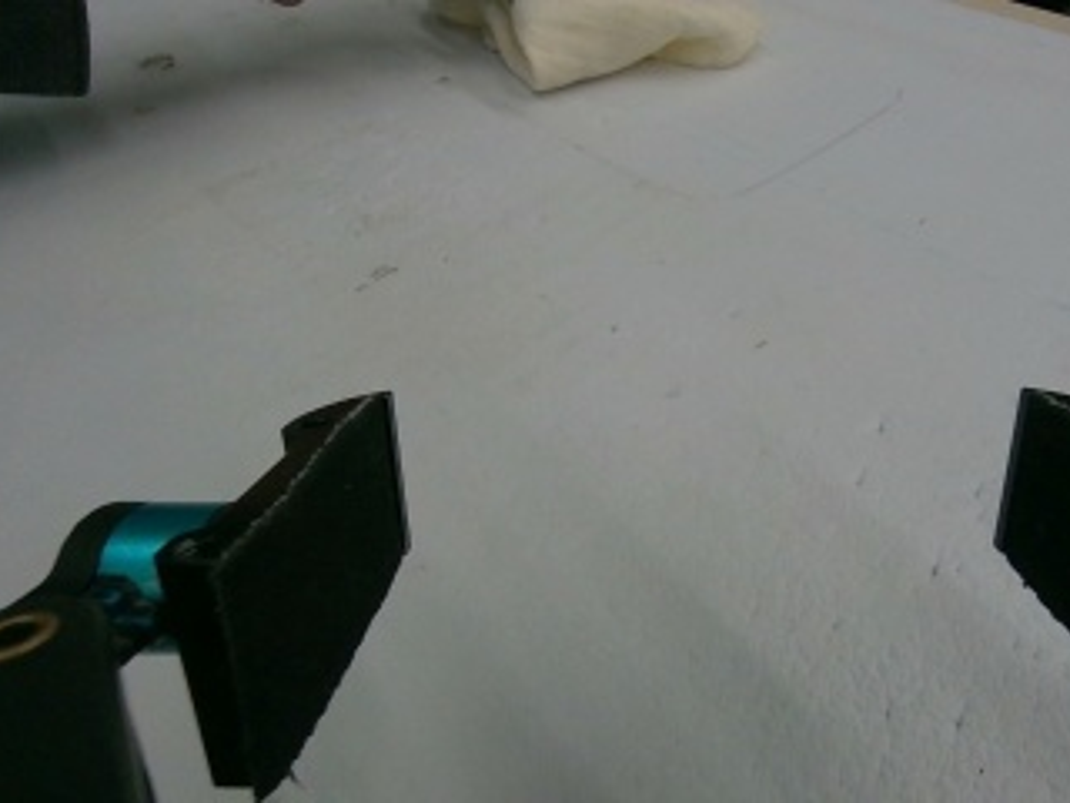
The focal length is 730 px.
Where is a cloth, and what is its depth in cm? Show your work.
Location: (563, 41)
Opposite edges: (493, 45), (754, 45)
Apparent size = 754 - 493 = 261 px
Physical size ≈ 12.1 cm
Depth = focal length * physical size / apparent size = 730 * 12.1 / 261 = 33.8 cm
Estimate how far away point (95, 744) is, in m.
0.047
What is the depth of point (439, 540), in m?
0.172
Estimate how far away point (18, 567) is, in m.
0.171
